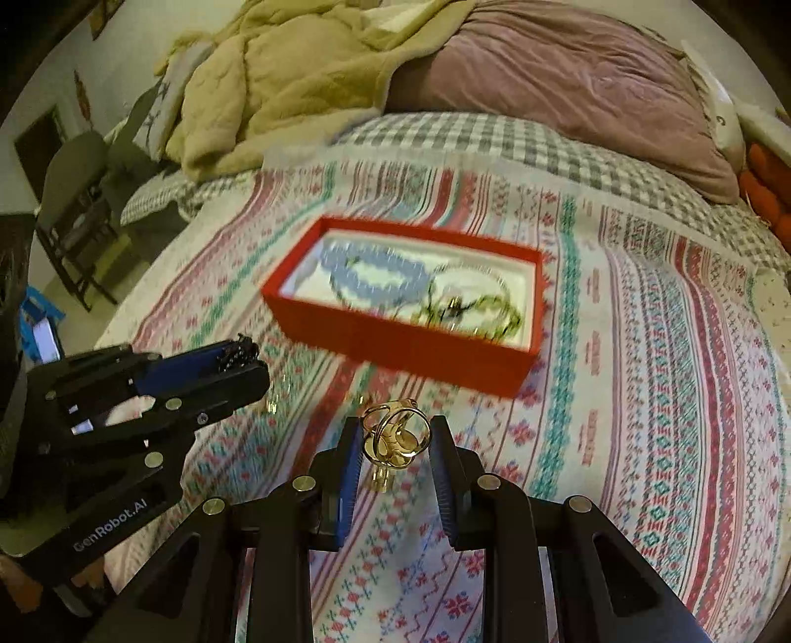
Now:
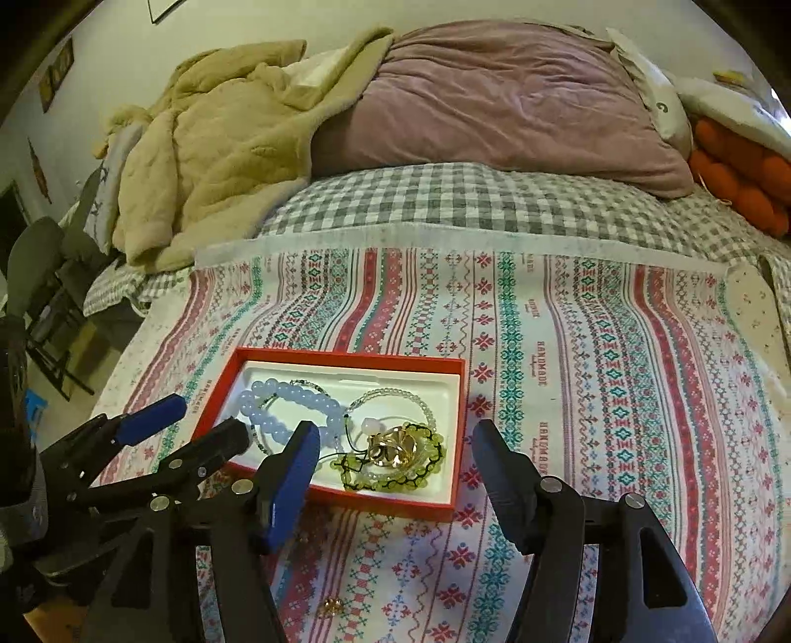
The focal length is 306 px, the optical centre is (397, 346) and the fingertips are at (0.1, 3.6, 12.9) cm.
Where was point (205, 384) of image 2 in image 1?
[269, 260]
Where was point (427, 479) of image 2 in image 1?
[504, 340]
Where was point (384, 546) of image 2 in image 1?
[448, 412]
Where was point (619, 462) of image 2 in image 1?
[657, 382]
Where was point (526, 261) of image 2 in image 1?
[586, 207]
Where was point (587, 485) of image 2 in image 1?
[631, 392]
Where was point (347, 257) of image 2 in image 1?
[425, 172]
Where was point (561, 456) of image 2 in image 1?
[610, 362]
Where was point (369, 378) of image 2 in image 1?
[452, 254]
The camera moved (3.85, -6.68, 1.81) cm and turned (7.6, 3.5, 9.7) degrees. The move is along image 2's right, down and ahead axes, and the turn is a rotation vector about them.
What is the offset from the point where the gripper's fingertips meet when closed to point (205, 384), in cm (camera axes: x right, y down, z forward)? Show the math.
In image 1: (269, 260)
Lens distortion: too large to triangulate
Depth by eye ≈ 27.8 cm
Right of the camera ≈ -20.5 cm
Down from the camera ≈ 4.1 cm
Offset = (right, down, depth) - fingertips = (-20.5, 4.1, 27.8) - (0.1, 3.6, 12.9) = (-20.6, 0.5, 14.9) cm
Between the fingers? no
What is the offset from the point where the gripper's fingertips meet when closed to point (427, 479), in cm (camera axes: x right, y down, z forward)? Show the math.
In image 1: (504, 340)
Lens distortion: too large to triangulate
Depth by eye ≈ 16.6 cm
Right of the camera ≈ 1.7 cm
Down from the camera ≈ 7.8 cm
Offset = (right, down, depth) - fingertips = (1.7, 7.8, 16.6) - (0.1, 3.6, 12.9) = (1.6, 4.2, 3.7) cm
Between the fingers? no
